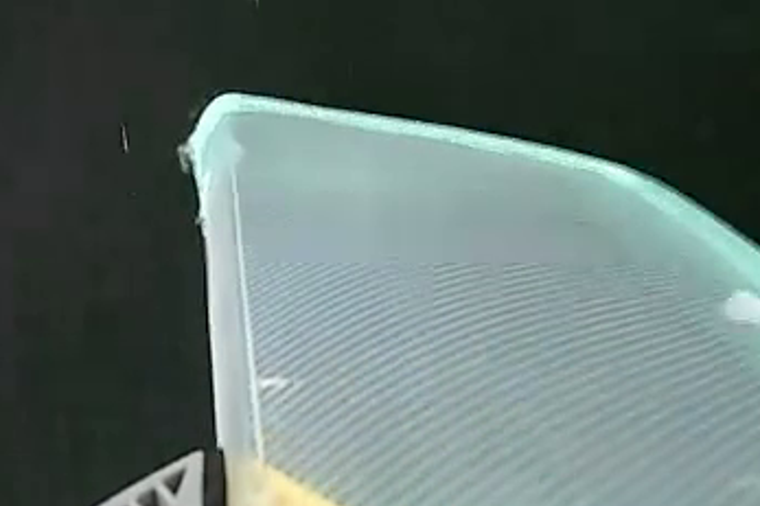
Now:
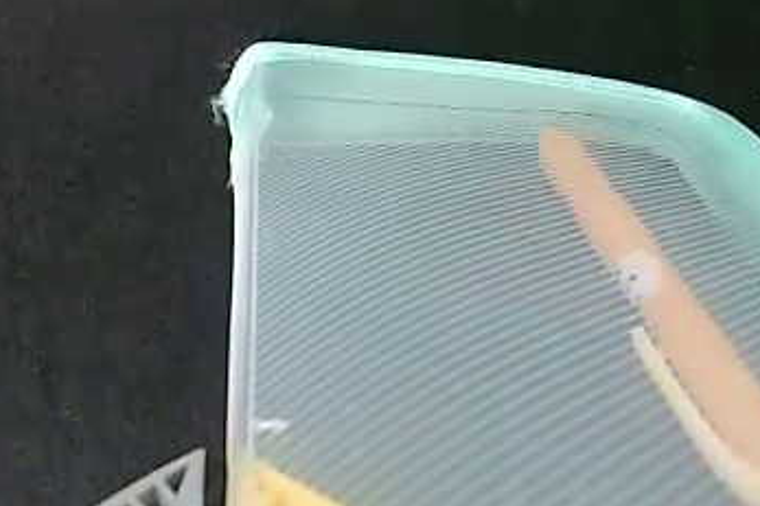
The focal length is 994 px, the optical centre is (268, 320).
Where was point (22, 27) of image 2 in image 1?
[68, 222]
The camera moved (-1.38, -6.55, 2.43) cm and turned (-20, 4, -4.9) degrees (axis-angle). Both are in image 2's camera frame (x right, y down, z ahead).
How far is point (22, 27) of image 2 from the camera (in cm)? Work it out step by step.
Match in image 1: (68, 222)
Lens distortion: small
With the camera's turn undone = (68, 222) rotated by (20, -4, 4.9) degrees = (-5, -185)
Shift in y = -185 - 27 = -212 px
Pixels from centre = -185 - 320 = -505 px
Depth = (focal length * move down - pixels from centre * move ahead) / shift = (994 * (-6.55) - (-505) * 2.43) / (-212) = (-6510.7 - (-1227.15)) / (-212) = -5283.55 / (-212) = 24.9 cm
